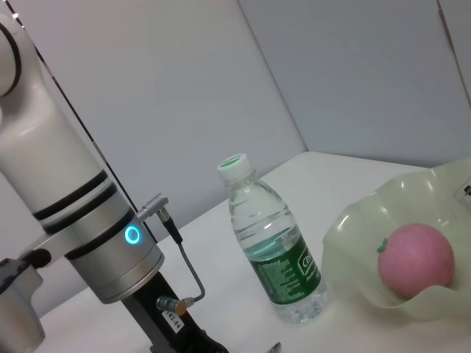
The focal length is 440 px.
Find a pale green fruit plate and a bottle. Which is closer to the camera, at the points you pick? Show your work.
Pale green fruit plate: at (429, 196), depth ≈ 49.1 cm
Bottle: at (267, 232), depth ≈ 41.9 cm
Comparison: 41.9 < 49.1
Answer: bottle
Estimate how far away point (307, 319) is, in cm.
44.8
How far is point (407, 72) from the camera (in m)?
0.577
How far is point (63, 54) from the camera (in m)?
0.753
